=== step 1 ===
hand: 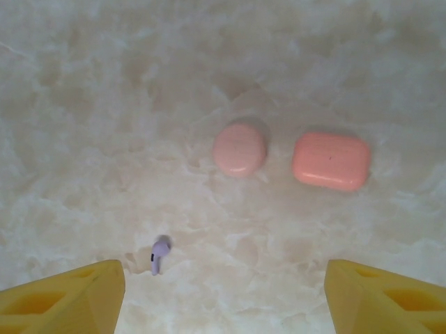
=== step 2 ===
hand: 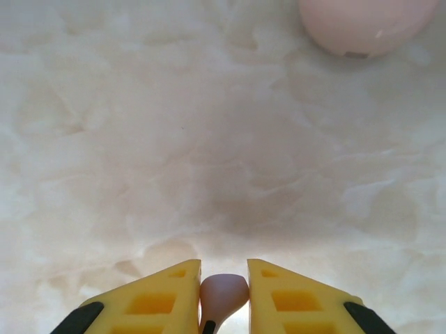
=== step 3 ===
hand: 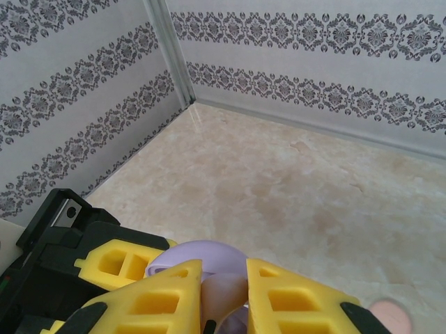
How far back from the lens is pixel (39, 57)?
~21.2 in
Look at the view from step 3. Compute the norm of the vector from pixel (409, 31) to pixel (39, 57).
~26.3 in
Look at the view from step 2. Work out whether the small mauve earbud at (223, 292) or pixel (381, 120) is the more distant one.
pixel (381, 120)
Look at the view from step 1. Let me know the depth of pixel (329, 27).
~10.2 in
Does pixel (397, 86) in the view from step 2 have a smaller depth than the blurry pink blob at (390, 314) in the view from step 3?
yes
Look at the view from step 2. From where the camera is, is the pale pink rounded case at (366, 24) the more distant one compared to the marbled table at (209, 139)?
no
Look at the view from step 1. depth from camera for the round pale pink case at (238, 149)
~9.6 in
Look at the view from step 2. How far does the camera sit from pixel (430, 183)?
~4.5 in
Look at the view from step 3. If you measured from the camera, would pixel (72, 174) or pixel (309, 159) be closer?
pixel (309, 159)
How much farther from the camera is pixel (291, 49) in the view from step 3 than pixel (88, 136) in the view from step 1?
9.7 in
